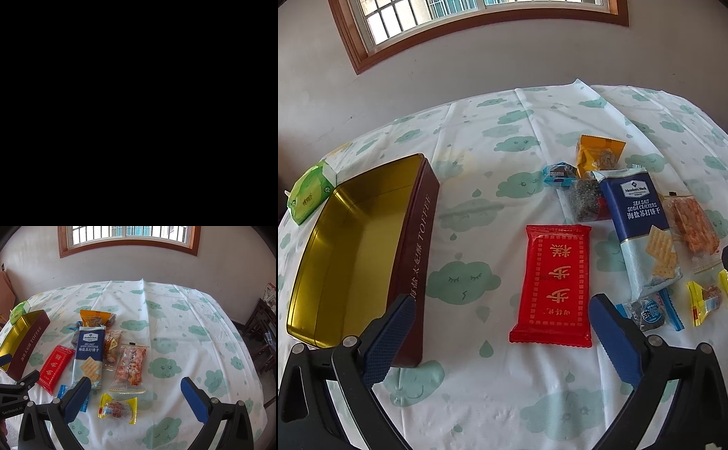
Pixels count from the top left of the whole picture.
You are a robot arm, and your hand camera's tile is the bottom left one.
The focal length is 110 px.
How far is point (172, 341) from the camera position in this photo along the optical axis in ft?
0.81

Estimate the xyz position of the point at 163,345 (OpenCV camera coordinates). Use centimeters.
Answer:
(5.7, 1.6, 23.8)

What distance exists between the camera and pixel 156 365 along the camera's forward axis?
0.20 meters

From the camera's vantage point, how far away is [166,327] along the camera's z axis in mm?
278

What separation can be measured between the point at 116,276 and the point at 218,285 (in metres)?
1.24

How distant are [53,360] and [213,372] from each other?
35.0 centimetres

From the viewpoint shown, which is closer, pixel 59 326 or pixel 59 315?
pixel 59 326

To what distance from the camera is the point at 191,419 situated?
0.13m

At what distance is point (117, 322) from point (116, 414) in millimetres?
214

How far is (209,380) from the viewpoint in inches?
7.06

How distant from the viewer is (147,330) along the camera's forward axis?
0.867 feet

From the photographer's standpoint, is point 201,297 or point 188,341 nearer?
point 188,341

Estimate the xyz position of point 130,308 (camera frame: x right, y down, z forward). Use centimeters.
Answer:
(-2.2, -9.1, 32.9)

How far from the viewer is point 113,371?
7.43 inches

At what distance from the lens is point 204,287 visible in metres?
1.06

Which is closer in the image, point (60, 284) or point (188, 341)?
point (188, 341)

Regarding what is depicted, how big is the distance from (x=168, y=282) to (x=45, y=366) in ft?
4.14

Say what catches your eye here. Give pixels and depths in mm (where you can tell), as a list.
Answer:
- red packet (55, 366): 171 mm
- clear shrimp-chip bag (130, 366)
- yellow-ended candy (118, 408): 127 mm
- blue soda cracker pack (89, 353): 176 mm
